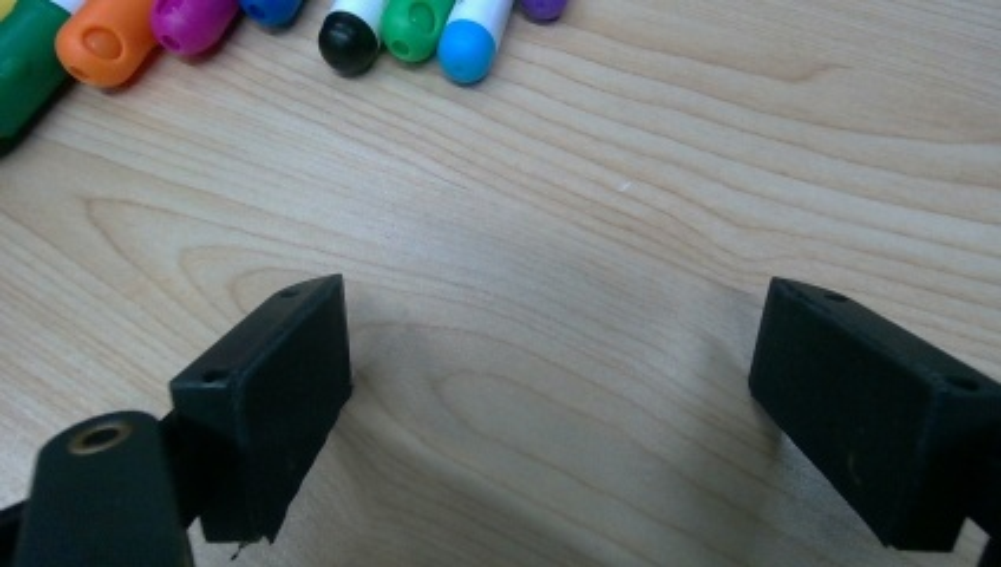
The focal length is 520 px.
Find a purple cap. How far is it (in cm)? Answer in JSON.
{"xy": [178, 24], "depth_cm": 13.5}
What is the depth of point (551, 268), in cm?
11.5
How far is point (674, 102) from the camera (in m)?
0.138
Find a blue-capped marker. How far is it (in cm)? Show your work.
Position in the image: (468, 24)
Endpoints: (444, 28), (498, 46)
Size in the image = sqrt((498 - 444)**2 + (46 - 28)**2) = 57 px
True size ~ 1.4 cm
Depth = focal length * true size / size in the image = 520 * 1.4 / 57 = 12.8 cm
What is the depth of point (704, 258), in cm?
11.6
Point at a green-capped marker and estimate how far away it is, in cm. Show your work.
Position in the image: (407, 48)
Endpoints: (381, 31), (440, 31)
Size in the image = 440 - 381 = 59 px
True size ~ 1.5 cm
Depth = focal length * true size / size in the image = 520 * 1.5 / 59 = 13.2 cm
